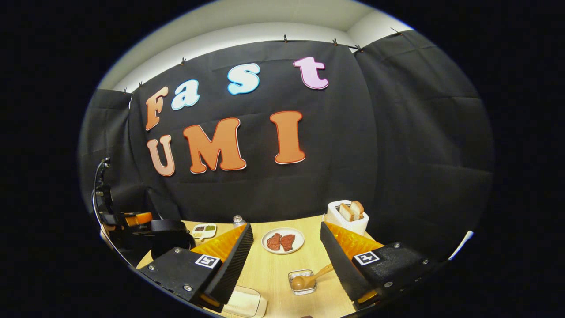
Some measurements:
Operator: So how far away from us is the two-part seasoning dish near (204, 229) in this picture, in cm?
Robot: 65.3 centimetres
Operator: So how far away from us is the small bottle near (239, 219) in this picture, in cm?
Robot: 53.8 centimetres
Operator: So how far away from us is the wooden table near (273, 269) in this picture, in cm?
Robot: 38.3 centimetres
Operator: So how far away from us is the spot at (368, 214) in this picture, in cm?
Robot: 82.1 centimetres
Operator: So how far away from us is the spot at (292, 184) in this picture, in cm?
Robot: 78.4 centimetres
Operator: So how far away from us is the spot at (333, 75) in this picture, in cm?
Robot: 67.6 centimetres
